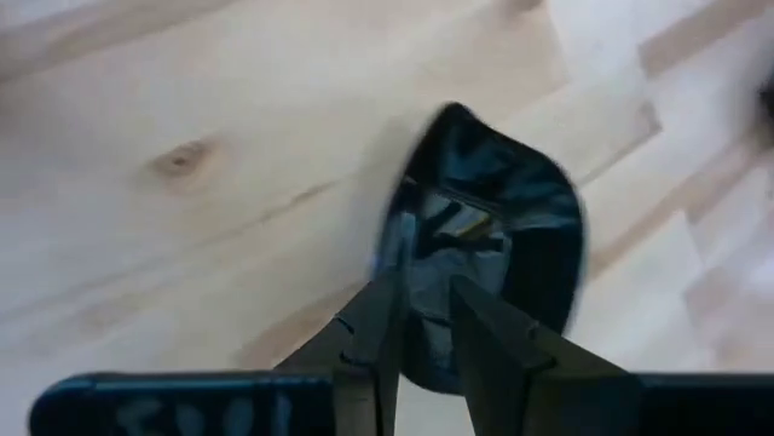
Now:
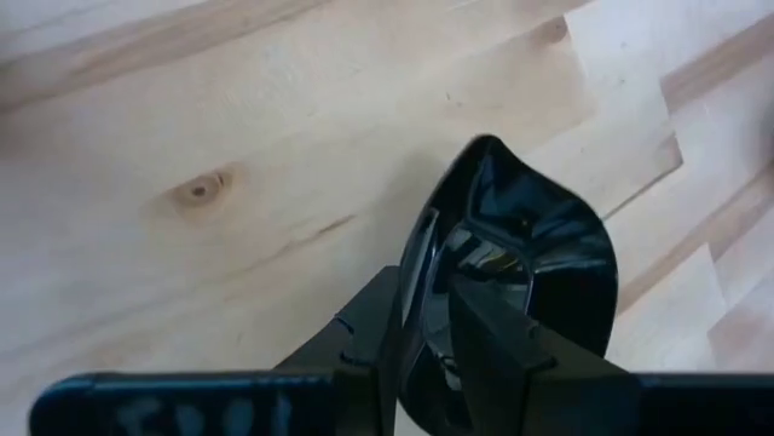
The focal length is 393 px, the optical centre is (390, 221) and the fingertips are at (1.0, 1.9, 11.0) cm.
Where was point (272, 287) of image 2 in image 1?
[255, 253]
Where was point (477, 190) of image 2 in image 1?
[448, 157]
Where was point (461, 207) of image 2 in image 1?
[434, 174]
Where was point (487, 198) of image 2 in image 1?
[460, 164]
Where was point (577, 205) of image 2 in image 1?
[547, 167]
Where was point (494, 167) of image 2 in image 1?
[463, 134]
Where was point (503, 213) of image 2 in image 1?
[476, 178]
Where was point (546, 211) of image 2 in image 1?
[516, 174]
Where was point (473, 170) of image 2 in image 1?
[443, 137]
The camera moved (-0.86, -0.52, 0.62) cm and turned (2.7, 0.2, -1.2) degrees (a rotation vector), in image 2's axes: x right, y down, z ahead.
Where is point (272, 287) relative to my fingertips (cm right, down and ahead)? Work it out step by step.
In image 1: (255, 253)
Lens distortion: small
With the camera's turn undone = (255, 253) rotated by (-2.7, -0.2, 1.2) degrees = (252, 269)
Parallax in x = 252 − 272 = -20 px
Pixels from centre = 252 − 390 = -138 px
Depth = (focal length × move right − pixels from centre × move ahead) ÷ parallax = (393 × (-0.86) − (-138) × 0.62) ÷ (-20) = (-337.98 − (-85.56)) ÷ (-20) = -252.42 ÷ (-20) = 12.6 cm
Right of the camera = (x − centre x) × depth ÷ focal length = (272 − 390) × 12.6 ÷ 393 = -3.8 cm
Down from the camera = (y − centre y) × depth ÷ focal length = (287 − 221) × 12.6 ÷ 393 = 2.1 cm
From the fingertips = (right, down, depth) − fingertips = (-3.8, 2.1, 12.6) − (1.0, 1.9, 11.0) = (-4.8, 0.2, 1.6) cm
Between the fingers? maybe
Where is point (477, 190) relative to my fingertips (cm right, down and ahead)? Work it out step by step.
In image 1: (448, 157)
Lens distortion: small
With the camera's turn undone = (448, 157) rotated by (-2.7, -0.2, 1.2) degrees = (447, 177)
Parallax in x = 447 − 477 = -30 px
Pixels from centre = 447 − 390 = 57 px
Depth = (focal length × move right − pixels from centre × move ahead) ÷ parallax = (393 × (-0.86) − 57 × 0.62) ÷ (-30) = (-337.98 − 35.34) ÷ (-30) = -373.32 ÷ (-30) = 12.4 cm
Right of the camera = (x − centre x) × depth ÷ focal length = (477 − 390) × 12.4 ÷ 393 = 2.7 cm
Down from the camera = (y − centre y) × depth ÷ focal length = (190 − 221) × 12.4 ÷ 393 = -1.0 cm
From the fingertips = (right, down, depth) − fingertips = (2.7, -1.0, 12.4) − (1.0, 1.9, 11.0) = (1.7, -2.9, 1.4) cm
Between the fingers? no
